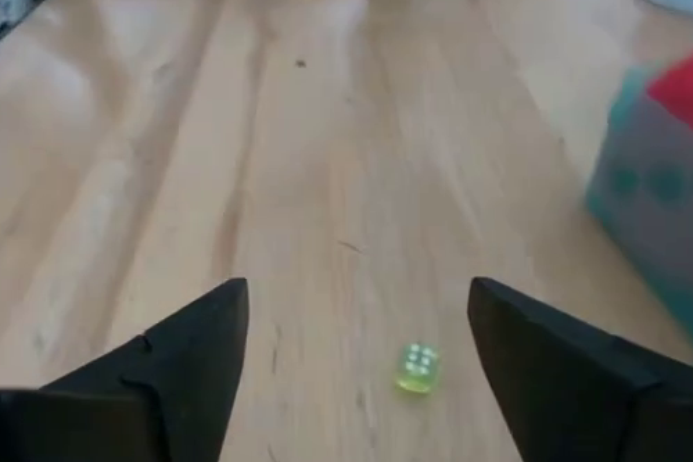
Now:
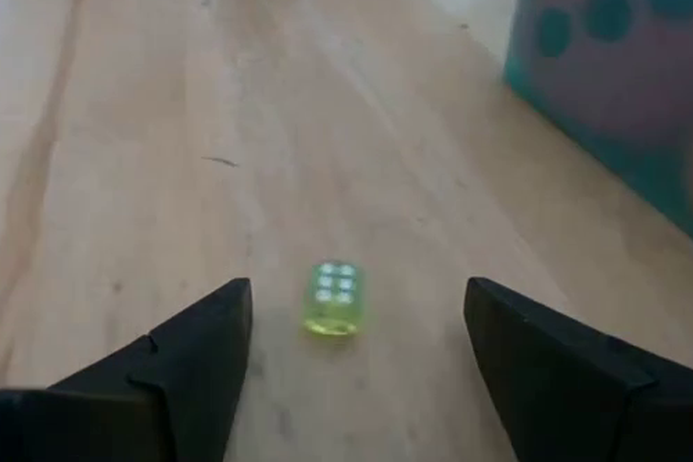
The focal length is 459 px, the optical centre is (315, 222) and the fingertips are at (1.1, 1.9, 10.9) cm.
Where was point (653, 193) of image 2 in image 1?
[690, 327]
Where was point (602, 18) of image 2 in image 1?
[661, 185]
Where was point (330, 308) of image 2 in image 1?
[414, 376]
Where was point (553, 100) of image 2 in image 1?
[620, 232]
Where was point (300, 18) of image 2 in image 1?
[419, 122]
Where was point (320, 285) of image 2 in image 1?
[409, 357]
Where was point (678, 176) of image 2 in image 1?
out of view
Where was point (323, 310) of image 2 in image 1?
[410, 376]
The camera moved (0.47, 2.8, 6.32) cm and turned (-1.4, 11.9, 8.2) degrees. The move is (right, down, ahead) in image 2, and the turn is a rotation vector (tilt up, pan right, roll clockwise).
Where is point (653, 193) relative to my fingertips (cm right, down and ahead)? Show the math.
Same point in image 1: (690, 327)
Lens distortion: small
Without the rotation = (690, 327) rotated by (1.4, -11.9, -8.2) degrees = (560, 261)
Shift in x = 560 - 653 = -93 px
Pixels from centre = 560 - 315 = 245 px
Depth = (focal length * move right - pixels from centre * move ahead) / shift = (459 * 0.47 - 245 * 6.32) / (-93) = (215.73 - 1548.4) / (-93) = -1332.67 / (-93) = 14.3 cm
Right of the camera ~ 10.7 cm
Down from the camera ~ -0.9 cm
Offset = (right, down, depth) - fingertips = (10.7, -0.9, 14.3) - (1.1, 1.9, 10.9) = (9.6, -2.8, 3.4) cm
Between the fingers? no
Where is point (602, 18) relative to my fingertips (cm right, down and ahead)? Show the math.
Same point in image 1: (661, 185)
Lens distortion: small
Without the rotation = (661, 185) rotated by (1.4, -11.9, -8.2) degrees = (523, 142)
Shift in y = 142 - 18 = 124 px
Pixels from centre = 142 - 222 = -80 px
Depth = (focal length * move down - pixels from centre * move ahead) / shift = (459 * 2.8 - (-80) * 6.32) / 124 = (1285.2 - (-505.6)) / 124 = 1790.8 / 124 = 14.4 cm
Right of the camera = (x - centre x) * depth / focal length = (602 - 315) * 14.4 / 459 = 9.0 cm
Down from the camera = (y - centre y) * depth / focal length = (18 - 222) * 14.4 / 459 = -6.4 cm
Offset = (right, down, depth) - fingertips = (9.0, -6.4, 14.4) - (1.1, 1.9, 10.9) = (7.9, -8.3, 3.5) cm
Between the fingers? no
